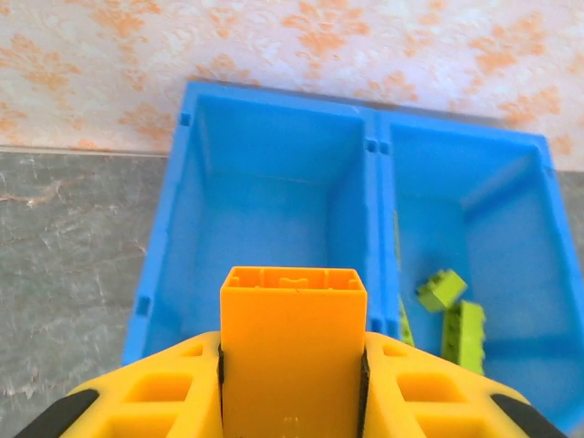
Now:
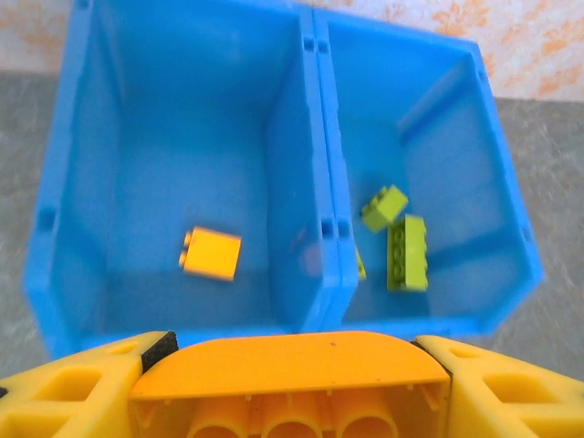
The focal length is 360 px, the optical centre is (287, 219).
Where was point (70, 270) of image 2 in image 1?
[156, 342]
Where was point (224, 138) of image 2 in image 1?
[291, 213]
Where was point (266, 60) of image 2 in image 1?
[334, 151]
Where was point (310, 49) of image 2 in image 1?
[372, 151]
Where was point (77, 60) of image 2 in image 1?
[177, 169]
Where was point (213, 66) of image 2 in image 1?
[286, 154]
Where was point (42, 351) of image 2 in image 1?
hidden
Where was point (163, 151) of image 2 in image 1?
[238, 225]
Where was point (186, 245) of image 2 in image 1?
hidden
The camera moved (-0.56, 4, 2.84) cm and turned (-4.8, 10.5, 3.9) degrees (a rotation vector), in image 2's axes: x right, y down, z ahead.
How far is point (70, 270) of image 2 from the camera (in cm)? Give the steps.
In image 1: (156, 342)
Lens distortion: small
Without the rotation = (156, 342) rotated by (4.8, -10.5, -3.9) degrees = (88, 330)
Parallax in y = 330 − 270 = 60 px
Pixels from centre = 330 − 219 = 111 px
Depth = (focal length × move down − pixels from centre × move ahead) ÷ parallax = (360 × 4 − 111 × 2.84) ÷ 60 = (1440 − 315.24) ÷ 60 = 1124.76 ÷ 60 = 18.7 cm
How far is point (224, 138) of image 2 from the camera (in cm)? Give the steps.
In image 1: (291, 213)
Lens distortion: small
Without the rotation = (291, 213) rotated by (4.8, -10.5, -3.9) degrees = (223, 184)
Parallax in y = 184 − 138 = 46 px
Pixels from centre = 184 − 219 = -35 px
Depth = (focal length × move down − pixels from centre × move ahead) ÷ parallax = (360 × 4 − (-35) × 2.84) ÷ 46 = (1440 − (-99.4)) ÷ 46 = 1539.4 ÷ 46 = 33.5 cm
